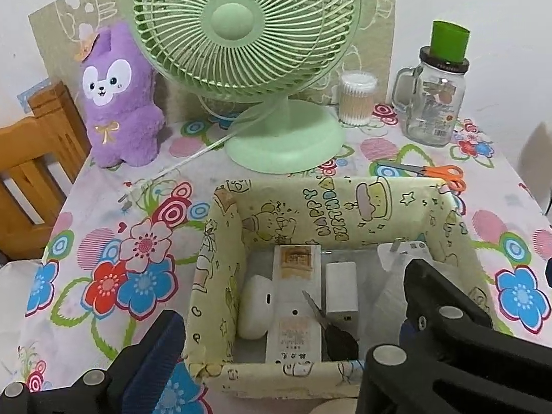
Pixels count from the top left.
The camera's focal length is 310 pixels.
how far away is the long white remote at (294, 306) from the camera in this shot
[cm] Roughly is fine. ~25 centimetres
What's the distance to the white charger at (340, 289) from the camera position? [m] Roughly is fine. ~0.25 metres
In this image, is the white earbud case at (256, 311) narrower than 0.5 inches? no
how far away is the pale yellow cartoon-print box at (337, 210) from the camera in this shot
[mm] ~270 millimetres
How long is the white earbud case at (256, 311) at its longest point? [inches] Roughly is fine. ~2 inches
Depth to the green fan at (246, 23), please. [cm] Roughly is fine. ~21 centimetres
